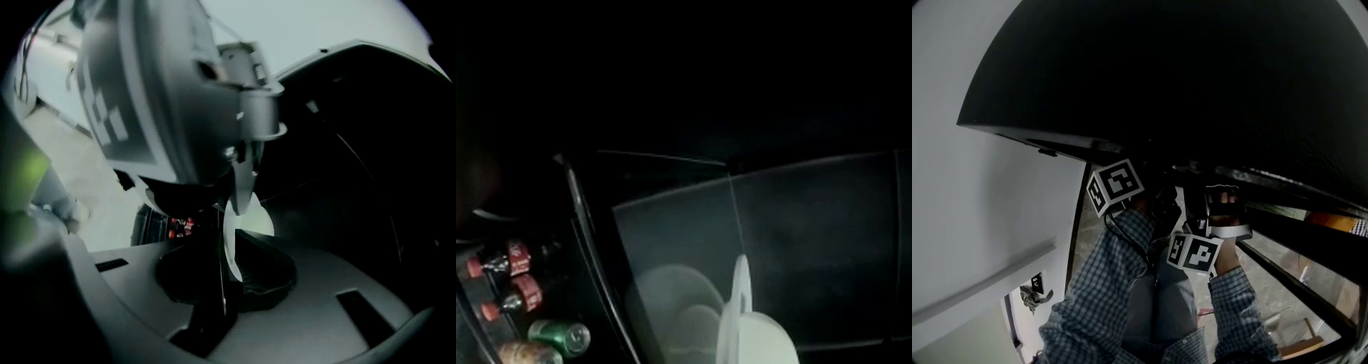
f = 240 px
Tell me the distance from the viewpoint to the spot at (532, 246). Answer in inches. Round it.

15 inches

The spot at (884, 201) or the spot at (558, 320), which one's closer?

the spot at (884, 201)

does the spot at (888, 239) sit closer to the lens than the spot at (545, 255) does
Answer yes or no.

yes

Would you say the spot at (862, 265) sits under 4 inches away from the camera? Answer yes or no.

no

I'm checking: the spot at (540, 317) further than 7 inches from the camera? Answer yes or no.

yes

